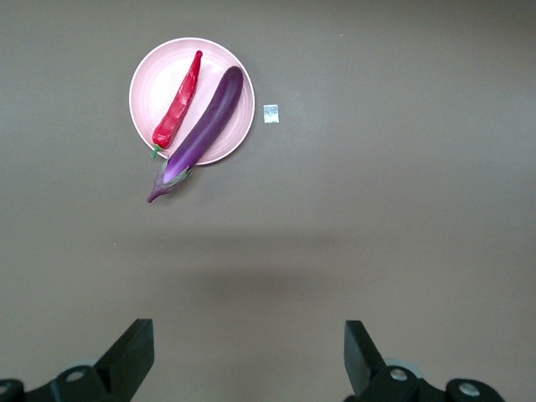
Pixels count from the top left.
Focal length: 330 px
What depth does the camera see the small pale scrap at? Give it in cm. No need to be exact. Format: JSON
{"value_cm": 55}
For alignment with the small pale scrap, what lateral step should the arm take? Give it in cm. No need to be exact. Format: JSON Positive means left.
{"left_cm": -1}
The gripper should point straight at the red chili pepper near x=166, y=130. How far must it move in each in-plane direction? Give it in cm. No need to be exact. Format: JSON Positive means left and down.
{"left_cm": 16, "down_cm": -15}
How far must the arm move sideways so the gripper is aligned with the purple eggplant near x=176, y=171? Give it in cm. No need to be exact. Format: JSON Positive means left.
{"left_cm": 13}
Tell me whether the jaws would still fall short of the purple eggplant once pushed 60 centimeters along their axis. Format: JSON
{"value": false}
